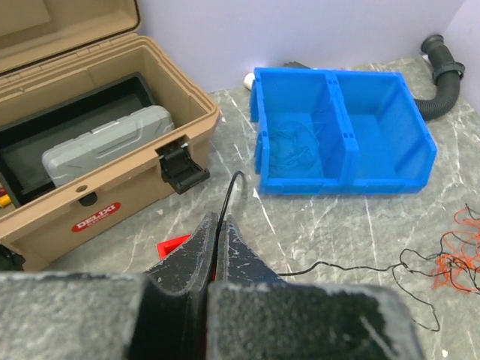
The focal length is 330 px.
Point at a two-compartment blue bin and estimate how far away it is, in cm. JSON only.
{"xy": [345, 142], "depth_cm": 54.9}
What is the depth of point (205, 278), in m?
0.08
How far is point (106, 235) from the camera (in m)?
0.55
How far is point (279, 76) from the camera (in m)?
0.64
